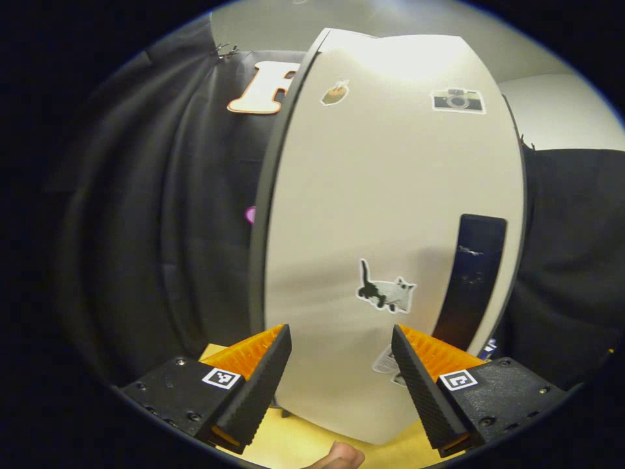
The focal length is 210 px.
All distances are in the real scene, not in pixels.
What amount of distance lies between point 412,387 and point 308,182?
21.9cm

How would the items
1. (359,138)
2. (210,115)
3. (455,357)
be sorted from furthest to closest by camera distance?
(210,115) > (359,138) > (455,357)

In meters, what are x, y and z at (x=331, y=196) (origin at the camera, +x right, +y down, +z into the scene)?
(0.018, -0.043, 0.202)

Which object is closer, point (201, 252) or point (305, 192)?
point (305, 192)

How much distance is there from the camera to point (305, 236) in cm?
21.9

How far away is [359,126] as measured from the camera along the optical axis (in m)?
0.183

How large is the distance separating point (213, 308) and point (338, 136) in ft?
2.275

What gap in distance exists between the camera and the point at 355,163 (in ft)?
0.613

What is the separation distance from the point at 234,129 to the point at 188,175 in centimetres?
20.8

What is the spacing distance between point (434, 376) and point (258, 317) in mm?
235

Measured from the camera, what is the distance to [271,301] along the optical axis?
0.248 m

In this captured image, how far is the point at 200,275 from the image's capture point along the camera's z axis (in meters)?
0.597

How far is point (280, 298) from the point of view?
240mm

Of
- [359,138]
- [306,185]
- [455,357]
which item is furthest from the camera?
[306,185]

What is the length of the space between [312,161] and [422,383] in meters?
0.232

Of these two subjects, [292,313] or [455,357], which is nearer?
[455,357]

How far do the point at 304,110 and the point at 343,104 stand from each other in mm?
57

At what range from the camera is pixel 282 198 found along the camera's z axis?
0.236m

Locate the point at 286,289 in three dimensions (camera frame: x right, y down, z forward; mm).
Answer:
(-32, 73, 235)

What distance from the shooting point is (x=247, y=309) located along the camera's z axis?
0.640 m

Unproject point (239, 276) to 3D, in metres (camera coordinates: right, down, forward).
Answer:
(-0.235, 0.148, 0.619)

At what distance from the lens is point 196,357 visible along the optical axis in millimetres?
542

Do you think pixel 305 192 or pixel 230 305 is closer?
pixel 305 192
